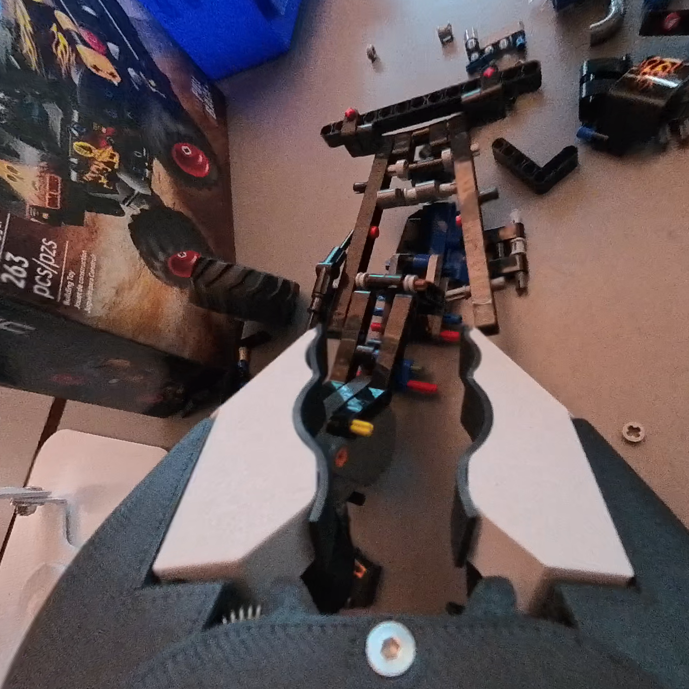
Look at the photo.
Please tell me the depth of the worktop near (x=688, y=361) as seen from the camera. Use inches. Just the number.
5.2
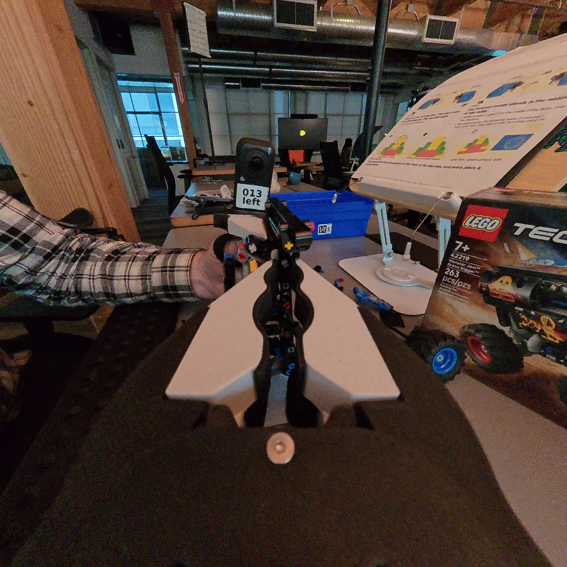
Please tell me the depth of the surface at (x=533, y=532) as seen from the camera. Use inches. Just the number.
6.4
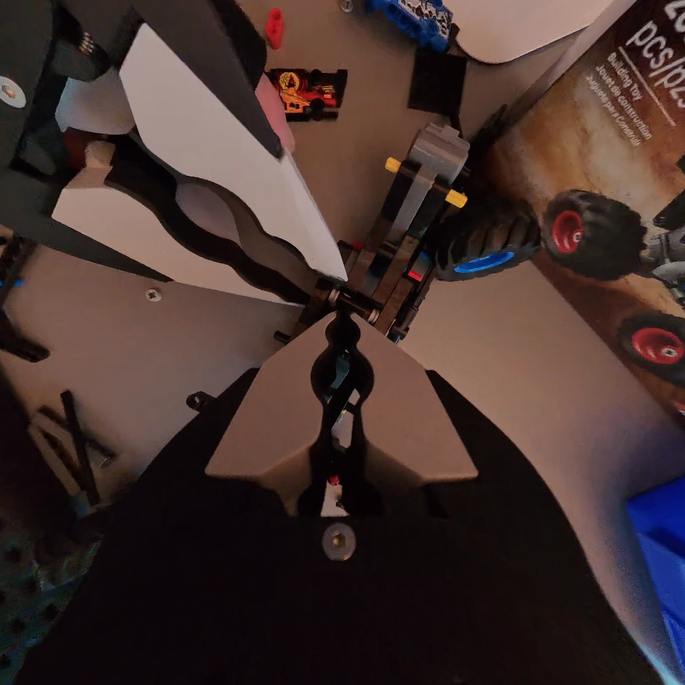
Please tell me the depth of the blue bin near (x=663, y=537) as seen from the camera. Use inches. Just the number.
7.0
